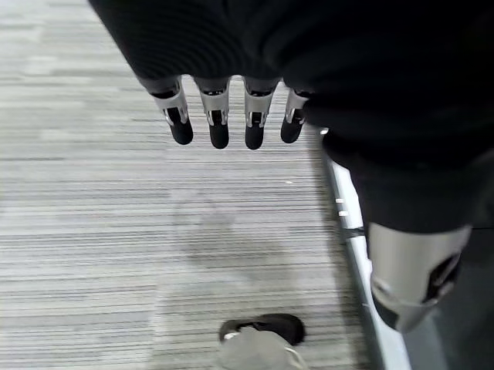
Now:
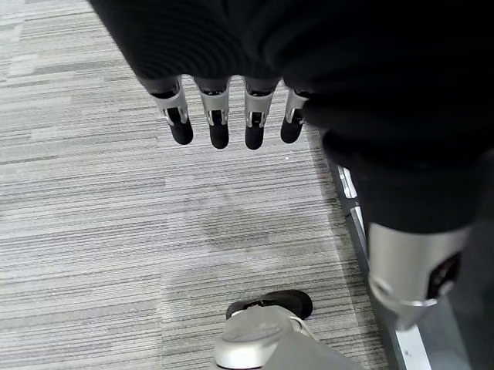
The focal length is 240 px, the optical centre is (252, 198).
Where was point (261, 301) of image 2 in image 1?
[255, 322]
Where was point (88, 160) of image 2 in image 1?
[96, 165]
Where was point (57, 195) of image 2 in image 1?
[61, 197]
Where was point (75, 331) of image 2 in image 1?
[66, 336]
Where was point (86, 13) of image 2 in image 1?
hidden
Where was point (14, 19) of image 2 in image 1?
[34, 20]
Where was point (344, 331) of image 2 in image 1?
[335, 361]
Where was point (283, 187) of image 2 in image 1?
[284, 210]
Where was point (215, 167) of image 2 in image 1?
[219, 184]
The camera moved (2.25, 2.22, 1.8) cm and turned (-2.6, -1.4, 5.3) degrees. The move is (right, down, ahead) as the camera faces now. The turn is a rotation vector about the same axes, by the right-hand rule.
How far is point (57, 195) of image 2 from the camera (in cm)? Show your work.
In image 1: (61, 197)
Lens distortion: small
Corrected for the turn = (61, 197) rotated by (2.6, 1.4, -5.3) degrees = (71, 203)
Disparity in x = 71 - 57 = 14 px
Pixels from centre = 71 - 252 = -181 px
Depth = (focal length × move right - pixels from centre × move ahead) / disparity = (240 × 2.25 - (-181) × 1.8) / 14 = (540 - (-325.8)) / 14 = 865.8 / 14 = 61.8 cm
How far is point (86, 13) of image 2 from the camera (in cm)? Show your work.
In image 1: hidden, so can't triangulate
Depth by eye ≈ 86.5 cm
